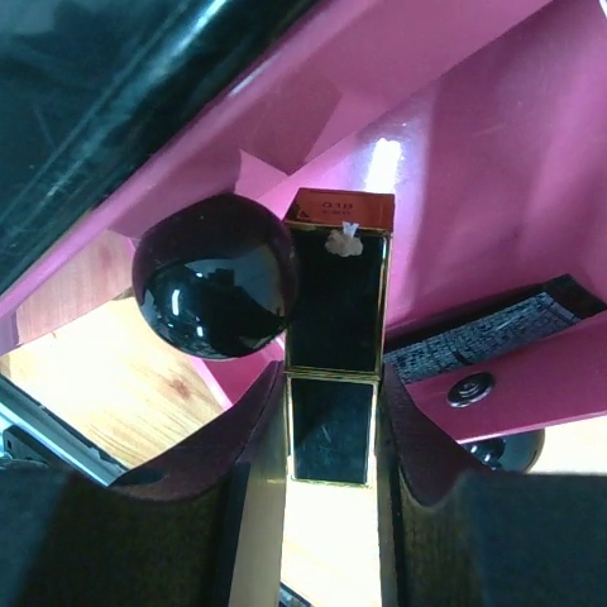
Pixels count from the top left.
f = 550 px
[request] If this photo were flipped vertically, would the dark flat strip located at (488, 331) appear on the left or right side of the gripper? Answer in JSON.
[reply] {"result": "right"}
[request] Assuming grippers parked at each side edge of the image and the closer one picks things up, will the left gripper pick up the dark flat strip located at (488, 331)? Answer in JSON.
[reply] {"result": "no"}
